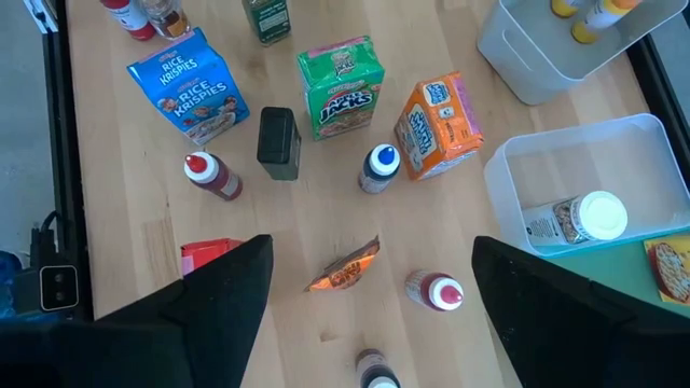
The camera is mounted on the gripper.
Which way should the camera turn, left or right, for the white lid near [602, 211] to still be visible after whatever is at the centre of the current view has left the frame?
Right
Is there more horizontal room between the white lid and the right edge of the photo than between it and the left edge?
No
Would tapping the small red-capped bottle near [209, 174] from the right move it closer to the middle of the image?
No
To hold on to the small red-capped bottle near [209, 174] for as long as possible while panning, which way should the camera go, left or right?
Left
